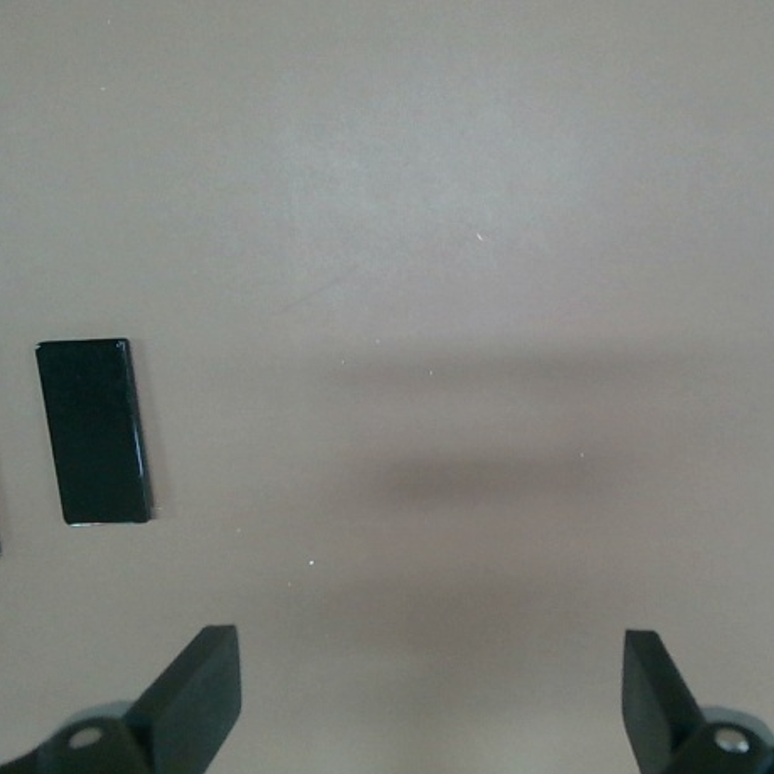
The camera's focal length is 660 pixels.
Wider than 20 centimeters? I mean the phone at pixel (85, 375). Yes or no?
no

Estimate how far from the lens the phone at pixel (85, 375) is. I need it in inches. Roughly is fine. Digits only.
21

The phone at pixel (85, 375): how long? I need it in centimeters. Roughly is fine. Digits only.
16

